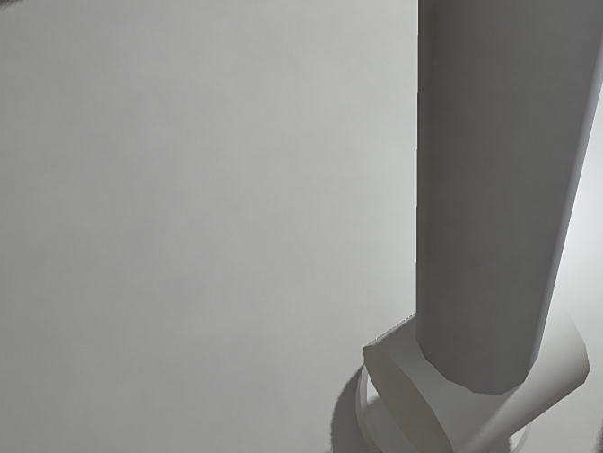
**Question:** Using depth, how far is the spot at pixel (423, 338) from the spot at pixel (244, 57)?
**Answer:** 335 millimeters

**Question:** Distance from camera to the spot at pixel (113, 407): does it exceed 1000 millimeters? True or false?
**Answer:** False

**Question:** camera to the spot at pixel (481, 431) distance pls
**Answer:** 516 millimeters

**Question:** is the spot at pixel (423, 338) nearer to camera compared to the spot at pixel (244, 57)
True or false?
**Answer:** True

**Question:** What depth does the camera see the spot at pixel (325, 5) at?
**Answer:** 778 millimeters

